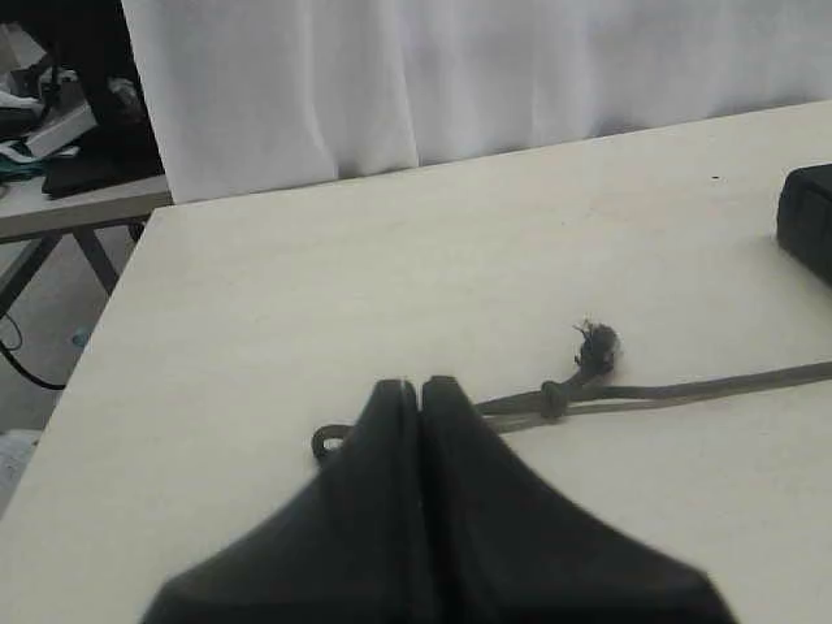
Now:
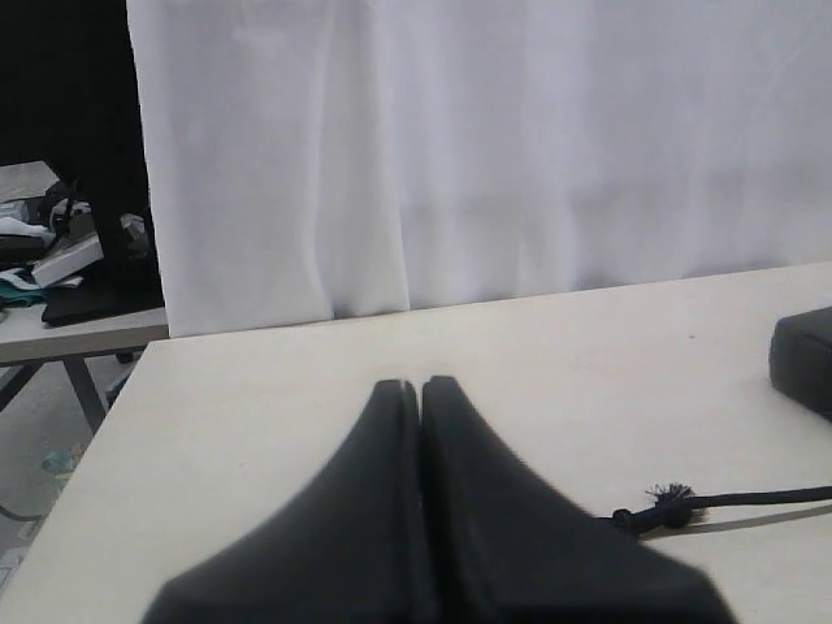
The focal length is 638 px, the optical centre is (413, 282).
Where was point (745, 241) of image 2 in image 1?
[775, 76]
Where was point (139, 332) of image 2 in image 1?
[143, 200]
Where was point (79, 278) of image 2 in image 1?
[76, 148]
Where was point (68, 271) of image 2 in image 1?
[63, 141]
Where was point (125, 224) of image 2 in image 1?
[114, 88]
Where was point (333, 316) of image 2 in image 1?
[339, 176]
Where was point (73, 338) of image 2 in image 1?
[78, 209]
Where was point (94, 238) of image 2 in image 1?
[85, 105]
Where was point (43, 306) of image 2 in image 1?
[43, 178]
